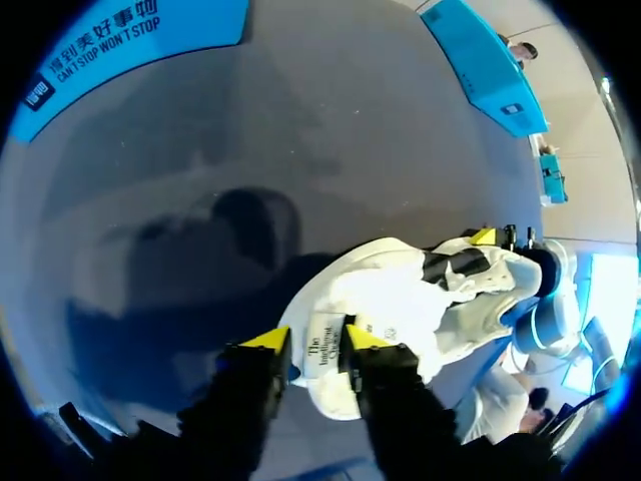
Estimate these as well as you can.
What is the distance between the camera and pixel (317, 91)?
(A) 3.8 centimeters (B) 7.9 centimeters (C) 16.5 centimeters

(C) 16.5 centimeters

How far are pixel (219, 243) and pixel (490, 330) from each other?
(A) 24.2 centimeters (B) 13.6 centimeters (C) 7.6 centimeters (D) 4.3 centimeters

(A) 24.2 centimeters

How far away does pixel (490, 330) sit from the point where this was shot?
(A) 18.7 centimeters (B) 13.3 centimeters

(B) 13.3 centimeters

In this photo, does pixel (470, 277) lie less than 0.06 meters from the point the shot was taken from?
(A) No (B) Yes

(A) No

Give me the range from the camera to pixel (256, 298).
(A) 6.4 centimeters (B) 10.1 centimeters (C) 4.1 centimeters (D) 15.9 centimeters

(D) 15.9 centimeters

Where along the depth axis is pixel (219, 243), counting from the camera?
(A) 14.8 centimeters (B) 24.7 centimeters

(A) 14.8 centimeters

